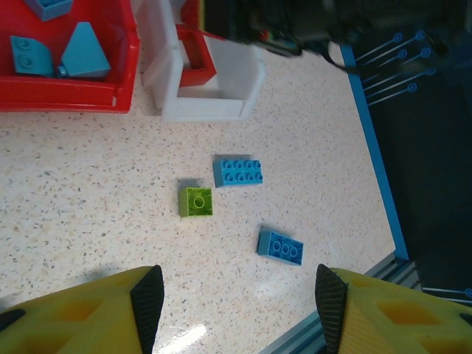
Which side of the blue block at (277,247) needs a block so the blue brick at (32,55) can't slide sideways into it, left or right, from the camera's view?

left

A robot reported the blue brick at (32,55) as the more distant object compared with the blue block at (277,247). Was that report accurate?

no

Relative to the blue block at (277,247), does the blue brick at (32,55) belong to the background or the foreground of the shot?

the foreground

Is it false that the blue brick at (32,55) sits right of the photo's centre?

yes

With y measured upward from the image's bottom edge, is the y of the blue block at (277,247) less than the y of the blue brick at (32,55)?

yes

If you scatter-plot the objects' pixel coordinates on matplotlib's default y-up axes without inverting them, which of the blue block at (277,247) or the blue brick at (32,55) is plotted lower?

the blue brick

